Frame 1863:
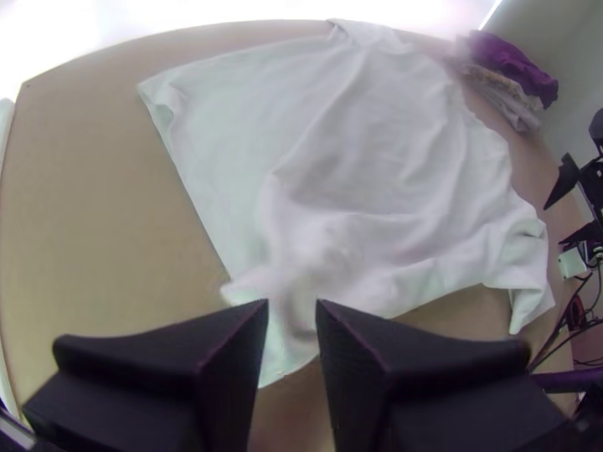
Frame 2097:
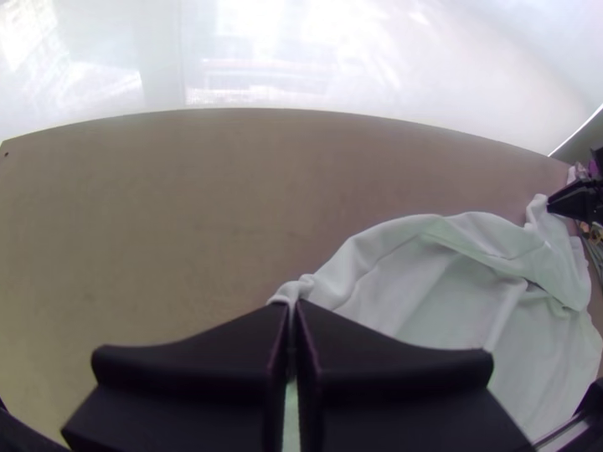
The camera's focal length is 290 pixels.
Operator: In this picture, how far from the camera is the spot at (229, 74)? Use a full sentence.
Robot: The spot at (229, 74) sits 32.4 centimeters from the camera.
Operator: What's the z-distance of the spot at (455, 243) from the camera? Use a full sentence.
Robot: The spot at (455, 243) sits 24.0 centimeters from the camera.
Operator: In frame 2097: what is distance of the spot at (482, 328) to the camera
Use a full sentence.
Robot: Looking through the camera, the spot at (482, 328) is about 23.5 centimeters away.
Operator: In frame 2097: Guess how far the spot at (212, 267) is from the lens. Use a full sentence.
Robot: The image puts the spot at (212, 267) at a depth of 21.1 centimeters.
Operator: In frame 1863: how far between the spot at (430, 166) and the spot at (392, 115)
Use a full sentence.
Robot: The distance separating the spot at (430, 166) and the spot at (392, 115) is roughly 10.2 centimeters.
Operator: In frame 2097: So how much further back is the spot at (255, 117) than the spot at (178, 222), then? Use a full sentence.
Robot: Seen from the camera, the spot at (255, 117) lies further off than the spot at (178, 222) by about 6.4 centimeters.
